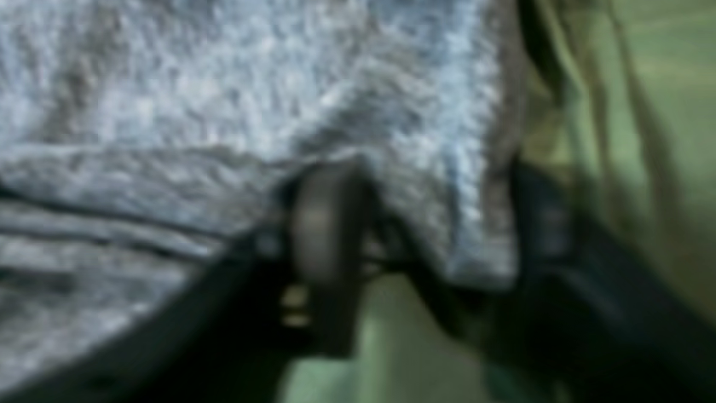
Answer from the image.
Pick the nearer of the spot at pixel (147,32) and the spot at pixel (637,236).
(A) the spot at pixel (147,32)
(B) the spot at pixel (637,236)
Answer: B
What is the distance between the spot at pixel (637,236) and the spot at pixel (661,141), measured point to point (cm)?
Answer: 3 centimetres
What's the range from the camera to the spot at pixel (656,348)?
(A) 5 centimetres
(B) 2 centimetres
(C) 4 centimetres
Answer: A
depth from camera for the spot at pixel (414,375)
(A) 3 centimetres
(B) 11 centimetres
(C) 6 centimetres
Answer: B
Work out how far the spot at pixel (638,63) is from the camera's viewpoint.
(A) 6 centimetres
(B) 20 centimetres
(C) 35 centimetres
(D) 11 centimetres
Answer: D
